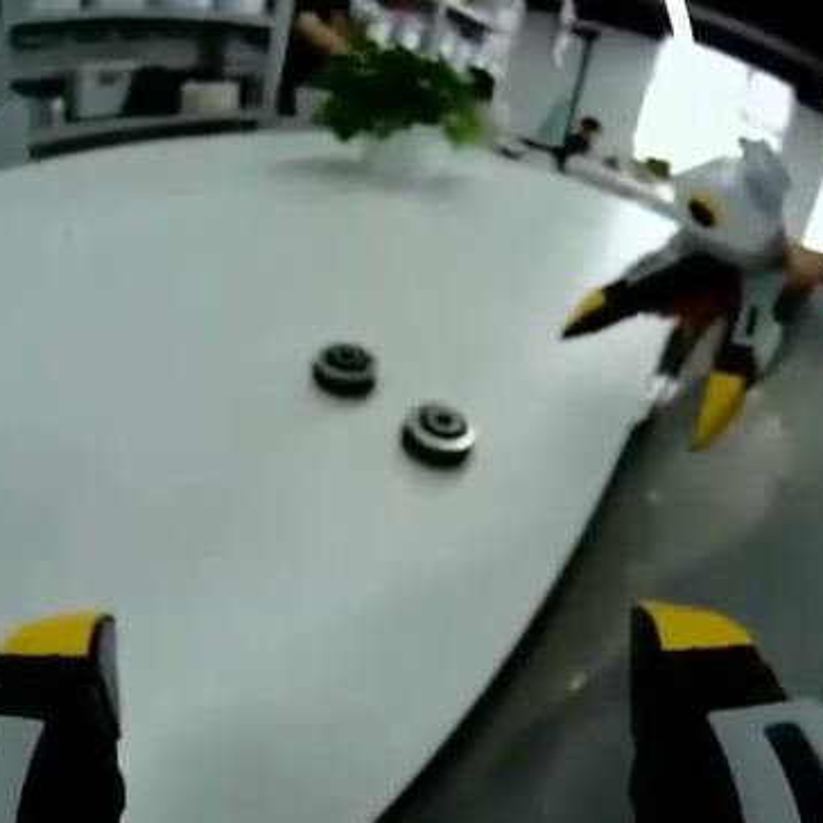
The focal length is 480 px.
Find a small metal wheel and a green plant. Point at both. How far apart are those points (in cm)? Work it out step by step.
Small metal wheel: pixel (435, 430), depth ≈ 27.2 cm
Green plant: pixel (385, 91), depth ≈ 75.3 cm
Difference in the image plane ≈ 57.0 cm
Depth difference = 75.3 - 27.2 = 48.1 cm
Total distance = sqrt(difference in the image plane^2 + depth difference^2) = sqrt(57.0^2 + 48.1^2) = 74.6 cm
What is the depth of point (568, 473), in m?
0.288
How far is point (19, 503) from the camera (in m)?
0.198
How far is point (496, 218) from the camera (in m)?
0.797
